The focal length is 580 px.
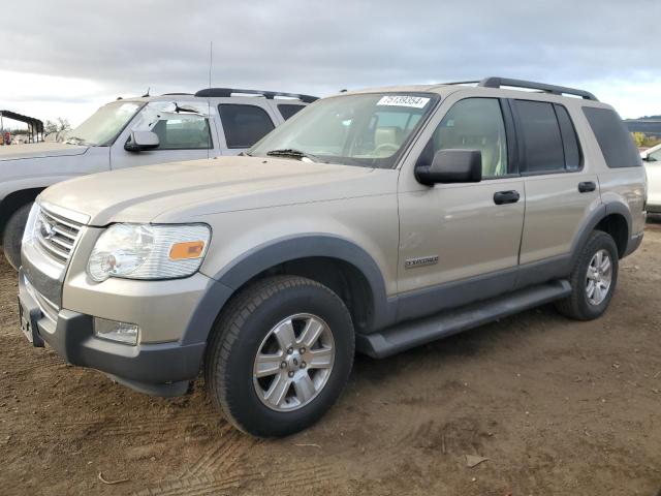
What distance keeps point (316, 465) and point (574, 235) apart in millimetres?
2893

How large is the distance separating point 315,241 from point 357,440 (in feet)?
3.46

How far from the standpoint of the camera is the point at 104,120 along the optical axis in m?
6.68

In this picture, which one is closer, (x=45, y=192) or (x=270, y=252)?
(x=270, y=252)

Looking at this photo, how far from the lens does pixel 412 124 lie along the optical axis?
11.6ft

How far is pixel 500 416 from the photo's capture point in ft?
10.7

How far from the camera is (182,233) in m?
2.51

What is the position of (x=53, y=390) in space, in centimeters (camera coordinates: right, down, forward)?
(-165, 85, 345)

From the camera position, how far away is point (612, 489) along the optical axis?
2641 mm

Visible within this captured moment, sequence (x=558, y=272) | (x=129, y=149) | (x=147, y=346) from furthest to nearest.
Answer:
1. (x=129, y=149)
2. (x=558, y=272)
3. (x=147, y=346)

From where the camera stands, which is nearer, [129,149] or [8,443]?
[8,443]

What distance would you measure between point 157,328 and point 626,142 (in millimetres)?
4552

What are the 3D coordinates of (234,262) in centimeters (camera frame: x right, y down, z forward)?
(-43, 7, 261)

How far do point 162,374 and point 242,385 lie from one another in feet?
1.24

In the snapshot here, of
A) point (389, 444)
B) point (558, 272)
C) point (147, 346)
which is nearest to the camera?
point (147, 346)

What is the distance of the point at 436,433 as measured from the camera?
10.1ft

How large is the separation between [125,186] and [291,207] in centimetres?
88

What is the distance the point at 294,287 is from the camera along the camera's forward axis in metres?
2.83

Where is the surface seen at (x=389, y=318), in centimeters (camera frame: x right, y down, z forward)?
(34, 41, 334)

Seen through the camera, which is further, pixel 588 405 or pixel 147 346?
pixel 588 405

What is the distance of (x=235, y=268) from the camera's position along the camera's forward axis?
2.61 meters

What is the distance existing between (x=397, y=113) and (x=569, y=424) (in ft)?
6.89

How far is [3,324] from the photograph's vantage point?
4461 millimetres
